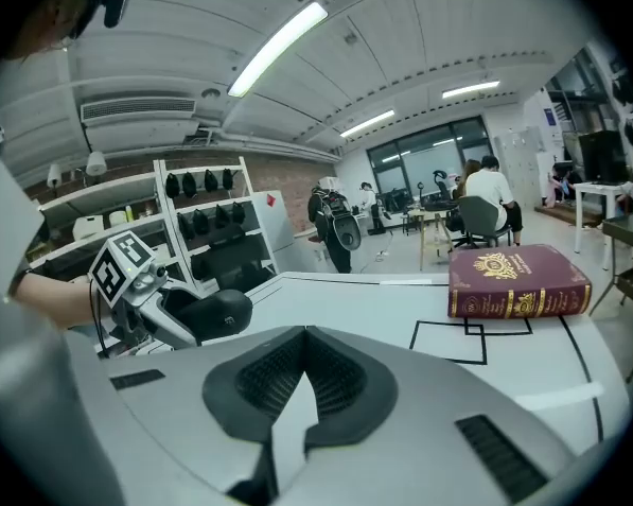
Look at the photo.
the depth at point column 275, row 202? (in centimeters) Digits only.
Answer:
218.0
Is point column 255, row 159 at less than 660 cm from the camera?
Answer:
yes
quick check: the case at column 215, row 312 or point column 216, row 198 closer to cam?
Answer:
case at column 215, row 312
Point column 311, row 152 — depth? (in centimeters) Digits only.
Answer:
351.6
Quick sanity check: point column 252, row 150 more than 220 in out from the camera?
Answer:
no
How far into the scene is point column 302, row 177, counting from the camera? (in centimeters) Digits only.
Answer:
369.2
